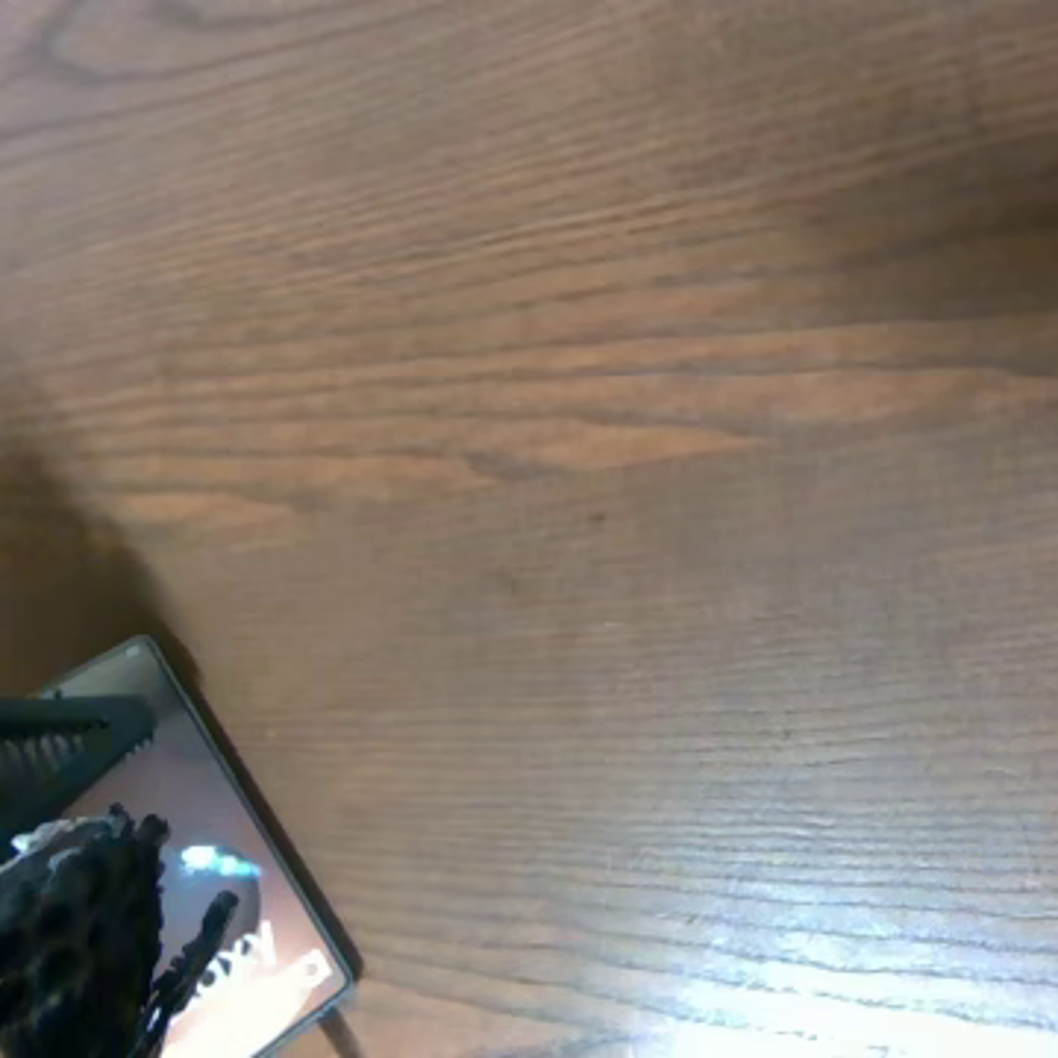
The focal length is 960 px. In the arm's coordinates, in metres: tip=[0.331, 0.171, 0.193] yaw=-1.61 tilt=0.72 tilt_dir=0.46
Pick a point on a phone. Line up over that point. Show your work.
Phone: pixel (274, 983)
Spot straight below the gripper: (866, 766)
Error right in the image ≈ -0.205 m
Error up in the image ≈ -0.080 m
Image right, in the arm's axes = (cos(yaw), sin(yaw)) = (cos(-1.61), sin(-1.61)) = (-0.039, -0.999)
Image up, in the arm's axes = (-sin(yaw), cos(yaw)) = (0.999, -0.039)
Move = error right × image right + error up × image up = -0.205 × (-0.039, -0.999) + (-0.080) × (0.999, -0.039) = (-0.072, 0.208) m
Target = tip + move = (0.331, 0.171) + (-0.072, 0.208) = (0.259, 0.379) m
Length of the move = √((-0.072)² + 0.208²) = 0.220 m
Lined up to begin with (within 0.02 m)? 0.220 ≥ 0.02, so no
